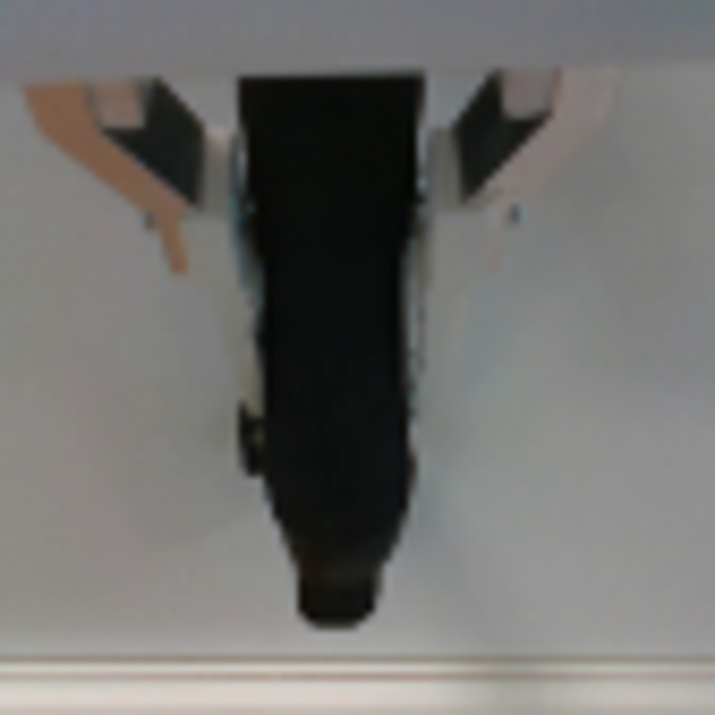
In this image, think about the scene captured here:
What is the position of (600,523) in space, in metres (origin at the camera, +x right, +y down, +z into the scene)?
(0.076, 0.054, 0.291)

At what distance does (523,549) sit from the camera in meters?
0.297

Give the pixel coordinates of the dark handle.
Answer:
(344, 319)

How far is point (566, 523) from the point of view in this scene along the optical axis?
291mm

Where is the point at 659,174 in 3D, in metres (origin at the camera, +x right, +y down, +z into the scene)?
(0.074, -0.046, 0.226)

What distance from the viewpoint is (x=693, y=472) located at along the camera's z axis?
0.919 feet

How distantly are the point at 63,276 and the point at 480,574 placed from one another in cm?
16.5

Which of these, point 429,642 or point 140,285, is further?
point 429,642

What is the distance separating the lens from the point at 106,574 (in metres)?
0.301

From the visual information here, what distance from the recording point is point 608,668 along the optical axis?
1.074ft

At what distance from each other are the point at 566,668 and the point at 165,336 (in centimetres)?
19.0

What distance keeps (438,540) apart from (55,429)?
12.5 cm

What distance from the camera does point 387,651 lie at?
32.3 centimetres

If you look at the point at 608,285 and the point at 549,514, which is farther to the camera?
the point at 549,514

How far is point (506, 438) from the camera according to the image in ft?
0.889

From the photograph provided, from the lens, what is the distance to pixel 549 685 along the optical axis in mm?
325

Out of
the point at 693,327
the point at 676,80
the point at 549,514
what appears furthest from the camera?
the point at 549,514
